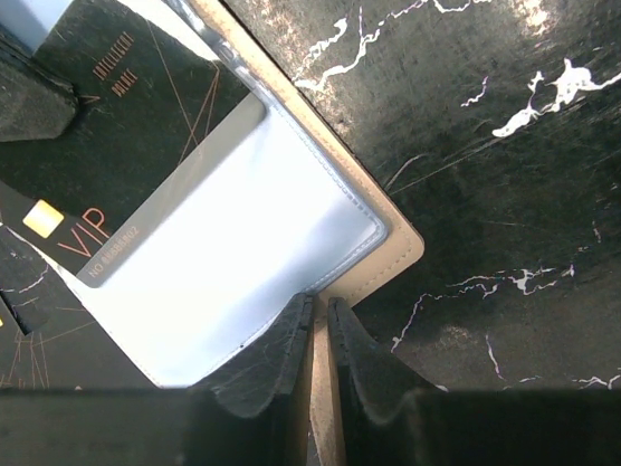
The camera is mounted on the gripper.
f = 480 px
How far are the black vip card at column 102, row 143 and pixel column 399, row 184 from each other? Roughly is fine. 89 millimeters
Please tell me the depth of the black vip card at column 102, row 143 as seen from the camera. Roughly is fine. 147 millimeters
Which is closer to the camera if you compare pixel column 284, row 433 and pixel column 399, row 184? Pixel column 284, row 433
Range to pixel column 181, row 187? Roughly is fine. 148 millimeters
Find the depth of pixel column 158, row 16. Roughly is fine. 134 millimeters
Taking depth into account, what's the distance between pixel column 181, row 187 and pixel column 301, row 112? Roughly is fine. 43 millimeters
